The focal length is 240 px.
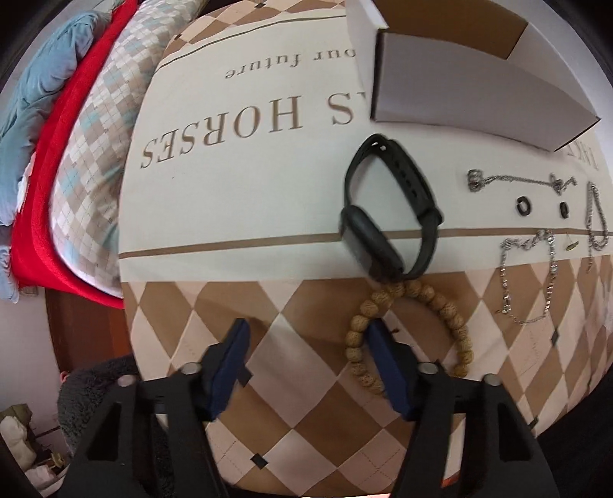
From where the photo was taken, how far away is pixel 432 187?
0.119 m

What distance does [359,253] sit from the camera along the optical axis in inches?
4.42

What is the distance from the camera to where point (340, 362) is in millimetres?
124

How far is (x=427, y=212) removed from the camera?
0.107 meters

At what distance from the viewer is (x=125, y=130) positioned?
0.205 m

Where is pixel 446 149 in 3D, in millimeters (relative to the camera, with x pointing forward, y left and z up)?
(118, -87, 69)

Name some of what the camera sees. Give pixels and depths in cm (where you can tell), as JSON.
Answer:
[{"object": "black wristband", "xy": [387, 226], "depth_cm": 12.3}, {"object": "bed", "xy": [58, 153]}, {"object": "cloth-covered table", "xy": [215, 215], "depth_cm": 13.9}, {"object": "open cardboard box", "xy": [460, 92], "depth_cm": 8.3}, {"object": "wooden bead bracelet", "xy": [414, 330]}]

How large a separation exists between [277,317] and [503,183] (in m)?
0.171

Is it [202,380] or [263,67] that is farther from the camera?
[263,67]

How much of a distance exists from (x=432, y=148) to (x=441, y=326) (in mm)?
107

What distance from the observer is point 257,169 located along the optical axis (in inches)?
5.35

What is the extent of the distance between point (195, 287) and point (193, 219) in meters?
0.045

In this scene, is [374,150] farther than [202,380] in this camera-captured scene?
Yes

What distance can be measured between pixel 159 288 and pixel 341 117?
171 millimetres

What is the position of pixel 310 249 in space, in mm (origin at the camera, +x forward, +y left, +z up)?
(129, -1, 6)

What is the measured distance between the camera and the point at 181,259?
14.2 centimetres

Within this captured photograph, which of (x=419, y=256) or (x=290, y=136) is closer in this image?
(x=419, y=256)

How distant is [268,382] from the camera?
13.0 cm
